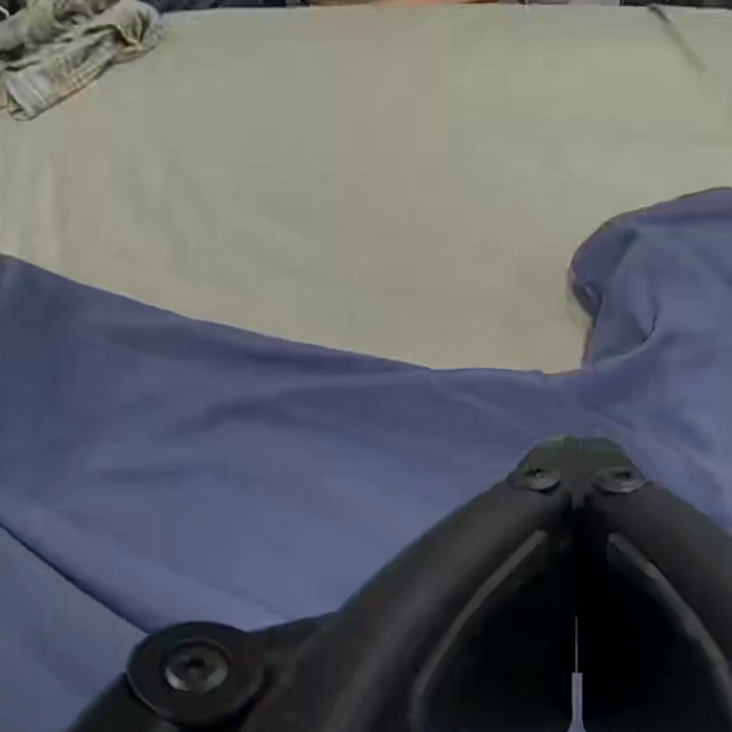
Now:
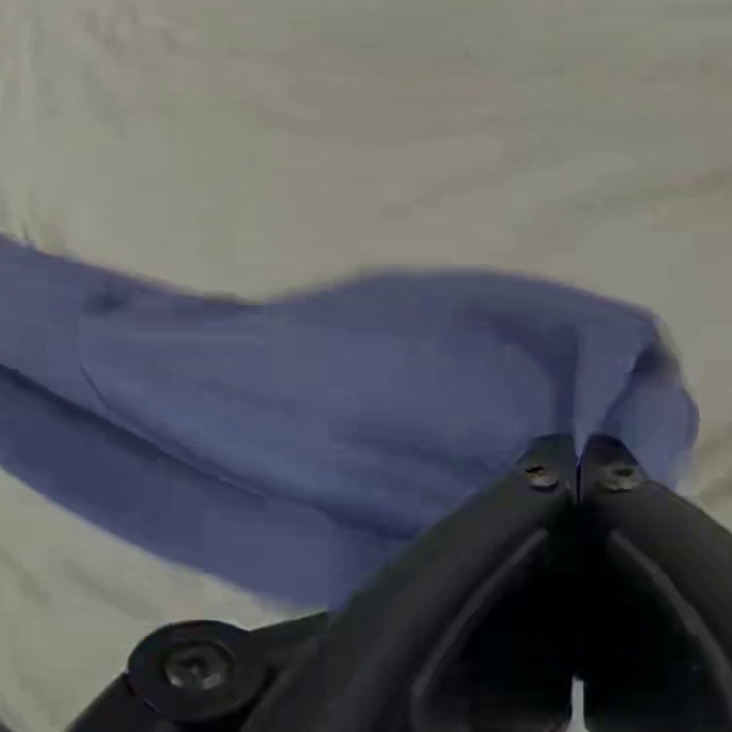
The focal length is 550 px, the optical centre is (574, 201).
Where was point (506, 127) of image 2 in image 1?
out of view
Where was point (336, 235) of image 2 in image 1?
hidden
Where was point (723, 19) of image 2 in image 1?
out of view
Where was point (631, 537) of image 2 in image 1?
on the gripper
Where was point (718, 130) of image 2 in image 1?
out of view
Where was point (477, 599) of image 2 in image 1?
on the gripper
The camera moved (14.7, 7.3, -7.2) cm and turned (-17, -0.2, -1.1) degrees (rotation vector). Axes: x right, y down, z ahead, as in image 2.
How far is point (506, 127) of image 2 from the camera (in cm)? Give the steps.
In image 1: out of view, so can't triangulate
Estimated depth ≈ 32.6 cm
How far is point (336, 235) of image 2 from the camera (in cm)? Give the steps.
In image 1: hidden, so can't triangulate
Estimated depth ≈ 27.5 cm
